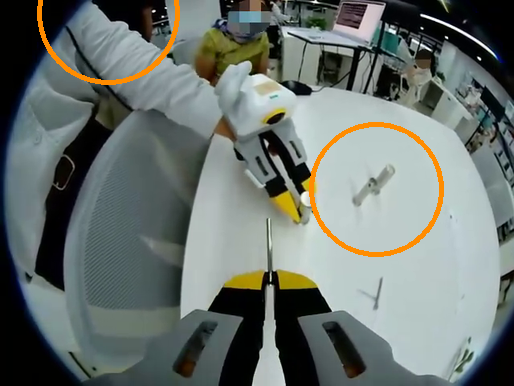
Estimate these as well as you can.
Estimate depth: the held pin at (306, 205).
about 7.5 inches
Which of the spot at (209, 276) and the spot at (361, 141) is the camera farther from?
the spot at (361, 141)
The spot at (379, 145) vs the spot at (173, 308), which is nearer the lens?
the spot at (173, 308)
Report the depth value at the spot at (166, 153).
about 10.5 inches
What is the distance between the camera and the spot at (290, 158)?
about 8.5 inches
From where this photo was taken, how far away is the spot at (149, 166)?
about 9.3 inches
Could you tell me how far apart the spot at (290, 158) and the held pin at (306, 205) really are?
about 2.6 inches
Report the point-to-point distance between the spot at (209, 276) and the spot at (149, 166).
about 8.0 inches
